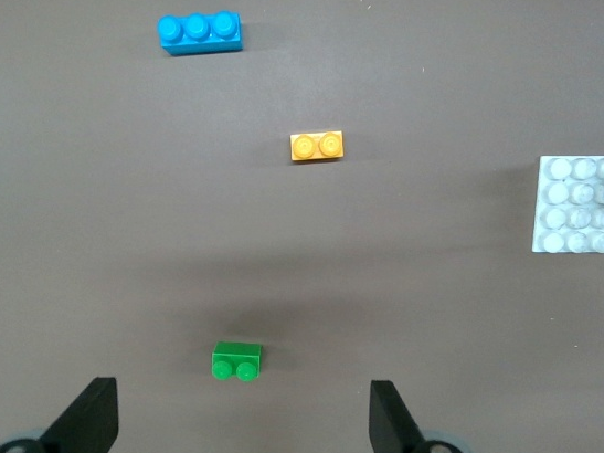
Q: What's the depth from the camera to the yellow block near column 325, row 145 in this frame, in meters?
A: approximately 0.515 meters
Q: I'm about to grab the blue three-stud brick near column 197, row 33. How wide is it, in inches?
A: approximately 1.8 inches
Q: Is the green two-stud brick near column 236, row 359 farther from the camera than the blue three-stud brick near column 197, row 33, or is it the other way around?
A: the green two-stud brick
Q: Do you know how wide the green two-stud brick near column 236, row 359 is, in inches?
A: approximately 1.7 inches
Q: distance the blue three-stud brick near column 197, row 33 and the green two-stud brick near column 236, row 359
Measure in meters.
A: approximately 0.409 meters
